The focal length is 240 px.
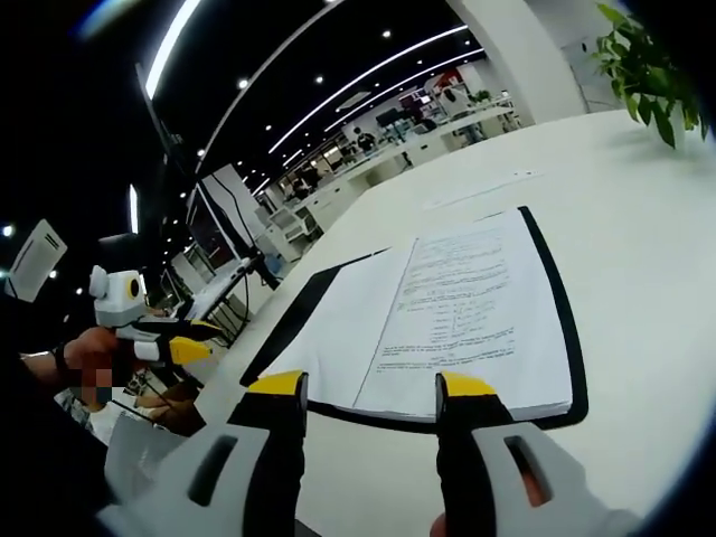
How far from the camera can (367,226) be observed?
0.653m

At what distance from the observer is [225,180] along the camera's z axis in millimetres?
3972

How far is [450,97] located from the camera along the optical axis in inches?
125.77

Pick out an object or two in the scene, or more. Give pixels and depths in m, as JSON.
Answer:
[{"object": "open black folder", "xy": [554, 280], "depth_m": 0.181}, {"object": "printed page", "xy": [476, 308], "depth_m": 0.214}]

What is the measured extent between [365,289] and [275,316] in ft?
0.852

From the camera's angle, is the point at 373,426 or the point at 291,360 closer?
the point at 373,426

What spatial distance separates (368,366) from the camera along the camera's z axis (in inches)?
9.19

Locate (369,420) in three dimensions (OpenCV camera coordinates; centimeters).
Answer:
(0.3, 13.4, 18.8)

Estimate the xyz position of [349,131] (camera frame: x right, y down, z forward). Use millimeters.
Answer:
(-425, -3585, 5181)

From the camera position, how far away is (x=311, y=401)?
9.32 inches

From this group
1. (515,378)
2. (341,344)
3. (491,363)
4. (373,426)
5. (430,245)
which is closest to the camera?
(515,378)

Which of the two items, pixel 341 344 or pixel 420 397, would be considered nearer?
pixel 420 397

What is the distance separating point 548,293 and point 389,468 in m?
0.202

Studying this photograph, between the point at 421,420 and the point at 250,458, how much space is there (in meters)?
0.155

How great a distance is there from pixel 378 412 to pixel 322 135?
6.181 m

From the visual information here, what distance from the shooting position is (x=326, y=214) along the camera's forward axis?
2880 millimetres

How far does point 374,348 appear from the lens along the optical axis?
252mm

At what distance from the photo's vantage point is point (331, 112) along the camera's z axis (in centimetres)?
484.6
